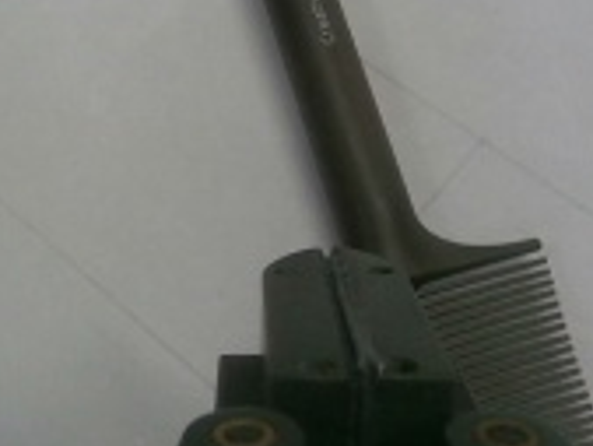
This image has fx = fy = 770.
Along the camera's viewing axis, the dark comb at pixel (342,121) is 193 millimeters out.
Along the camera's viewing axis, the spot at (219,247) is 194 millimeters out.
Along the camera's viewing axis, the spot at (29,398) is 182 millimeters out.
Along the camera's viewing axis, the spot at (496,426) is 72 millimeters out.
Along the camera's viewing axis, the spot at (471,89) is 207 millimeters out.
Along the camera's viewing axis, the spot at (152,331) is 187 millimeters out.
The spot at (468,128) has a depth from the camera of 203 millimeters.
